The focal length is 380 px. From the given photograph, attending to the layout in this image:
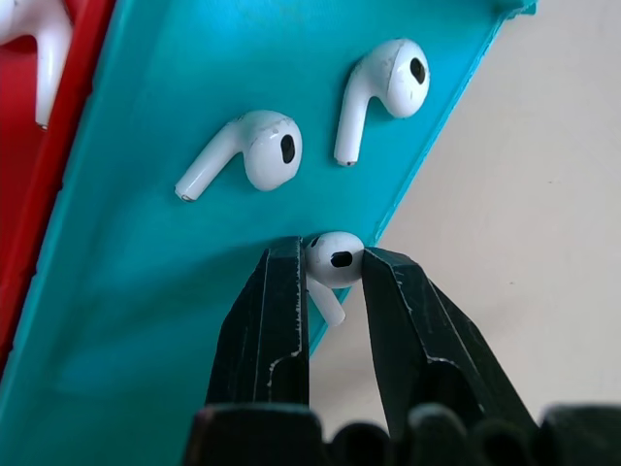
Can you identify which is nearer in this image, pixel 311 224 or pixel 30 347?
pixel 30 347

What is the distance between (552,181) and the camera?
0.12 m

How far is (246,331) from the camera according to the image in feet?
0.21

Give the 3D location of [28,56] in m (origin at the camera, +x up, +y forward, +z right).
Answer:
(0.036, 0.078, -0.057)

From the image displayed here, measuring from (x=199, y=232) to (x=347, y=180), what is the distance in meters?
0.04

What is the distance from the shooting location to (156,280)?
98 millimetres

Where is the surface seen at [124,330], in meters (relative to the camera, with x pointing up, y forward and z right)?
(-0.026, 0.099, -0.047)

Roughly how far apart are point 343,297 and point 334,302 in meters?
0.01

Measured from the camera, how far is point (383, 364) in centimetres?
7.8

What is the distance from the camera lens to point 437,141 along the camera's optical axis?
110 millimetres

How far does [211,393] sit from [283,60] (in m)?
0.07

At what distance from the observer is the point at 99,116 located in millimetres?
65

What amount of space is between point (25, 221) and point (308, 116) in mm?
65

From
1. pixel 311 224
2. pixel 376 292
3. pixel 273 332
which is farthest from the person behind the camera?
pixel 311 224

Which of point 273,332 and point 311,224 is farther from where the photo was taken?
point 311,224

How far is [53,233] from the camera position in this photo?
0.220ft

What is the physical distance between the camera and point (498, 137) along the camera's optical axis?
0.12 metres

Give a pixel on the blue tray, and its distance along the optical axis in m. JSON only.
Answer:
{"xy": [155, 282], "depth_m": 0.099}
